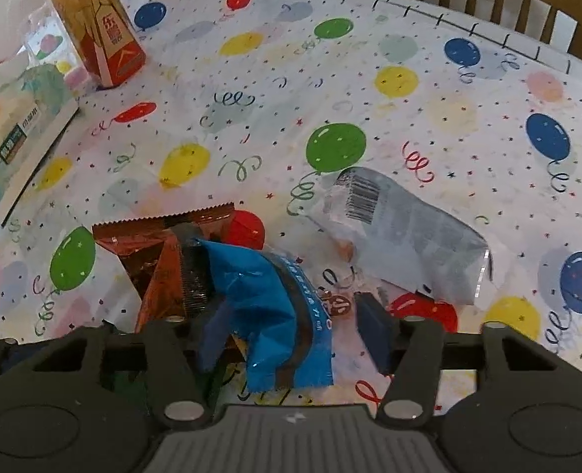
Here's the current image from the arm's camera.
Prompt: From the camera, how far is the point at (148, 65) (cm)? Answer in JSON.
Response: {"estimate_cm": 36.9}

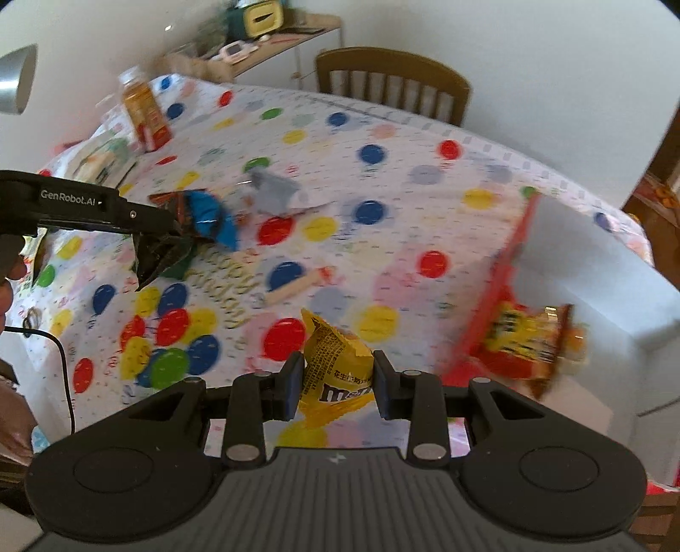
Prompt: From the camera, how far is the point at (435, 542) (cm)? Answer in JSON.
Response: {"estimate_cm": 3.4}

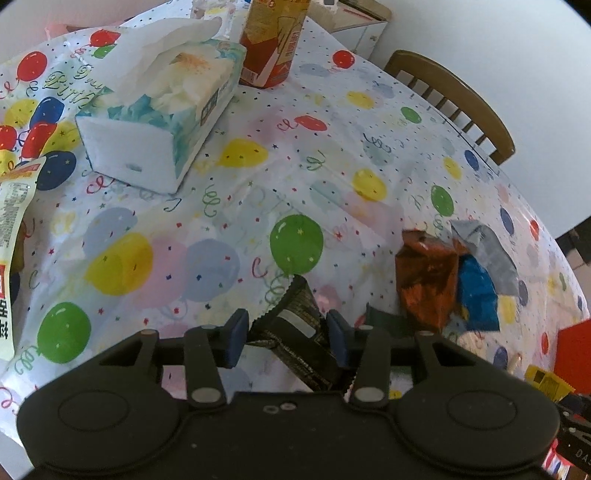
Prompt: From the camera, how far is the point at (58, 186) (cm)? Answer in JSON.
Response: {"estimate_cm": 17.3}

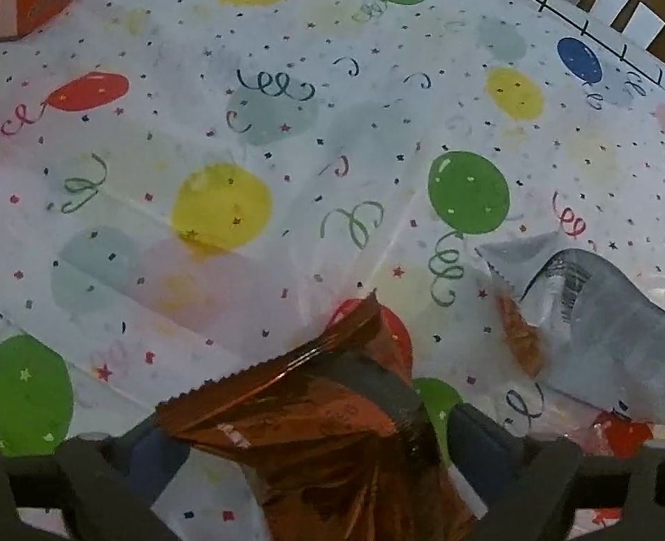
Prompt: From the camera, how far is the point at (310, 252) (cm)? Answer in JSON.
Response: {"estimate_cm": 20.9}

